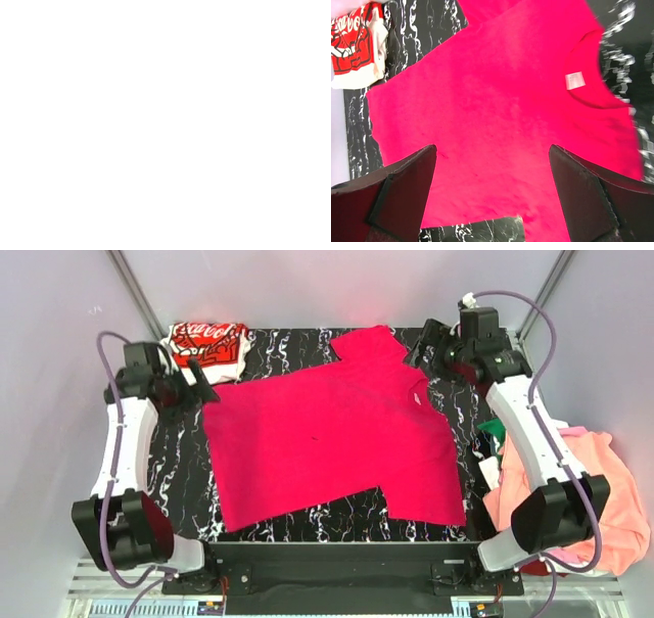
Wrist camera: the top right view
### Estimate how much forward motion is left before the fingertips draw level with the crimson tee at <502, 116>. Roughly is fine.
19 cm

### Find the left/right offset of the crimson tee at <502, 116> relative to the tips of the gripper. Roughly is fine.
2 cm right

